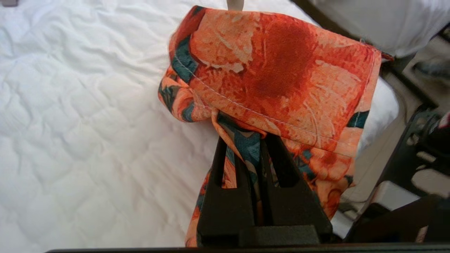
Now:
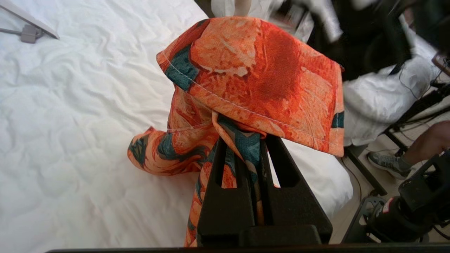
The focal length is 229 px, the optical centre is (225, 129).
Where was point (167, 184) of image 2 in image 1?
[188, 132]
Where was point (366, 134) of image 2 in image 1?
[414, 40]
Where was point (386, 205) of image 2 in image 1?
[444, 118]
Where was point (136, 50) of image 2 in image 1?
out of view
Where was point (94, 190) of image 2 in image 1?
[118, 149]
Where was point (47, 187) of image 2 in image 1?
[74, 152]
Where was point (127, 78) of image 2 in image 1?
[122, 25]
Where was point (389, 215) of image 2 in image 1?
[446, 130]
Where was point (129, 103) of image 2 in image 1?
[131, 53]
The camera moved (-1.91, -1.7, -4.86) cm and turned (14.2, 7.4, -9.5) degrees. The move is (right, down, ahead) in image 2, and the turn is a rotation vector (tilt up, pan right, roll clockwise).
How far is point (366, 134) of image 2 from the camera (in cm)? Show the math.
In image 1: (414, 40)
Lens distortion: small
With the camera's turn undone = (414, 40) rotated by (-14.2, -7.4, 9.5) degrees = (368, 131)
Disparity in y = 131 - 134 = -3 px, too small to triangulate
Depth ≈ 115.9 cm
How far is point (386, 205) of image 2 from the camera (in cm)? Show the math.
In image 1: (444, 118)
Lens distortion: small
With the camera's turn undone = (444, 118) rotated by (-14.2, -7.4, 9.5) degrees = (394, 205)
Disparity in x = 394 - 386 = 8 px, too small to triangulate
Depth ≈ 50.8 cm
